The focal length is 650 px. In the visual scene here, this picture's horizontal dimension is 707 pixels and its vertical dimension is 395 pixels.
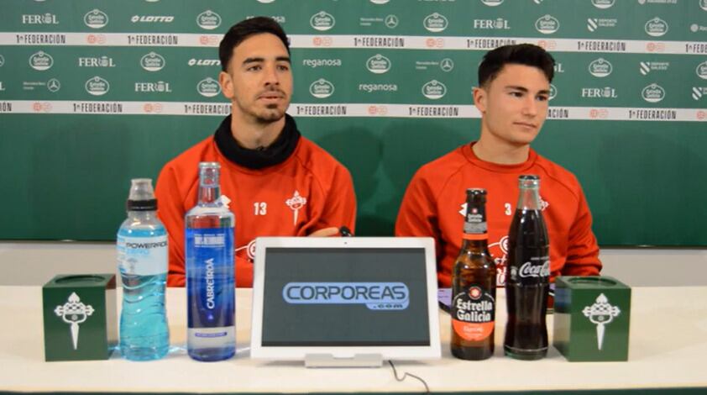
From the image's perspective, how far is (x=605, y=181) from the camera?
2.50 metres

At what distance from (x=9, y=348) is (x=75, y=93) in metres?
1.51

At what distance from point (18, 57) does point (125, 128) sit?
457mm

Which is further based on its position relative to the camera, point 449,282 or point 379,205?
point 379,205

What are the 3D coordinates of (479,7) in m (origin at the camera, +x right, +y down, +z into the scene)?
(0.47, -0.70, 2.43)

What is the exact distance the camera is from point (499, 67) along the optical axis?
215cm

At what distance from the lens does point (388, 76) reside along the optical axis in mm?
2453

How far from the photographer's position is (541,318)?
1.07 m

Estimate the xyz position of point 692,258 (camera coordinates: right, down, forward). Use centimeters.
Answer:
(132, 24, 255)

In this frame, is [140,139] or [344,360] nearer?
[344,360]

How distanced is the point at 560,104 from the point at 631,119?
0.28 metres

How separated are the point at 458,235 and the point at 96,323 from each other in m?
1.24

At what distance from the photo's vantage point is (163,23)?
7.93 feet

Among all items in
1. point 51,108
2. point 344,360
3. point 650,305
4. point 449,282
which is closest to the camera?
point 344,360

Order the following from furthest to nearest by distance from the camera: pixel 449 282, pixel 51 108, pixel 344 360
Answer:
pixel 51 108, pixel 449 282, pixel 344 360

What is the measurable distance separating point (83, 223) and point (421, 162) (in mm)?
1303

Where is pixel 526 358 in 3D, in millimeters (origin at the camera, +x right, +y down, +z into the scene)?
(286, 266, 1081)

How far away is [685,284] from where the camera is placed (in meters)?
2.58

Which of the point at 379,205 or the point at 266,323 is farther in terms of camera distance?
the point at 379,205

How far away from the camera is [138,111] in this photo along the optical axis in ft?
8.02

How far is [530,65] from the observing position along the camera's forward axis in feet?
6.89

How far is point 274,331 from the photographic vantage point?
107 cm

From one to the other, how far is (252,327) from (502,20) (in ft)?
5.82
